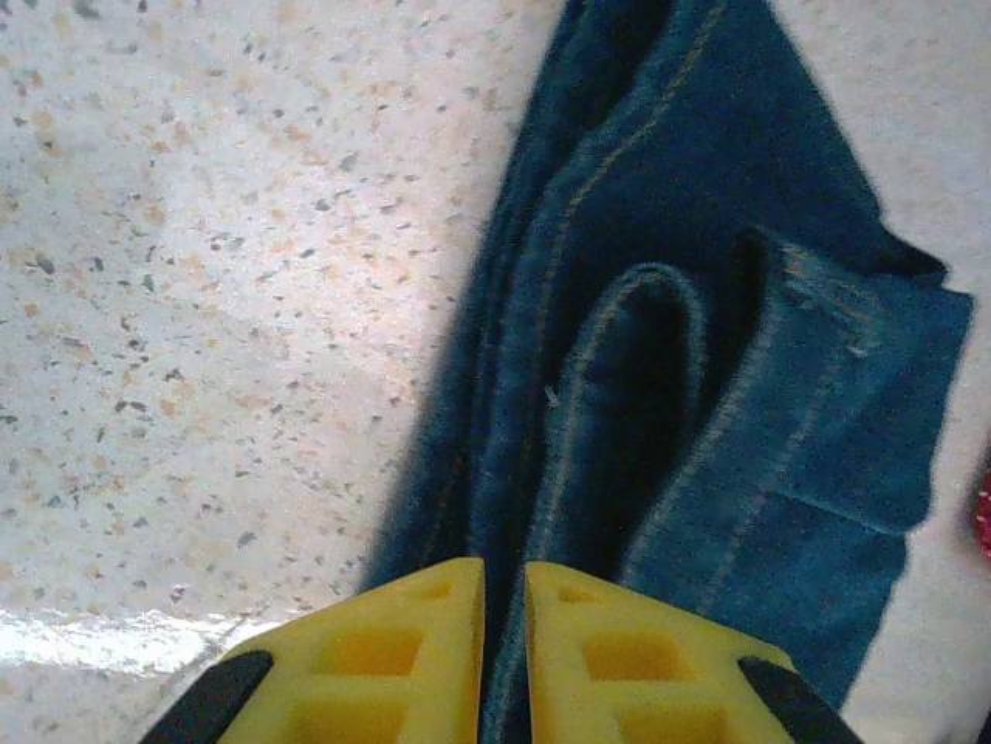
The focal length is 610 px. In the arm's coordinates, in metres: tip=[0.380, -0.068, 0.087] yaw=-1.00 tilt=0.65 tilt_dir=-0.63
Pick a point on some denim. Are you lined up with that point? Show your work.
Denim: at (686, 399)
Where the gripper would land if lowered vertically: (333, 446)
Gap right in the image ≈ 0.071 m
Gap up in the image ≈ 0.013 m
Image right, in the arm's axes = (cos(yaw), sin(yaw)) = (cos(-1.00), sin(-1.00)) = (0.540, -0.841)
Image up, in the arm's axes = (-sin(yaw), cos(yaw)) = (0.841, 0.540)
Move = gap right × image right + gap up × image up = 0.071 × (0.540, -0.841) + 0.013 × (0.841, 0.540) = (0.049, -0.053) m
New position = tip + move = (0.380, -0.068) + (0.049, -0.053) = (0.429, -0.121) m
Length of the move = √(0.049² + (-0.053)²) = 0.072 m
Lined up (within 0.02 m)? 0.072 ≥ 0.02, so no
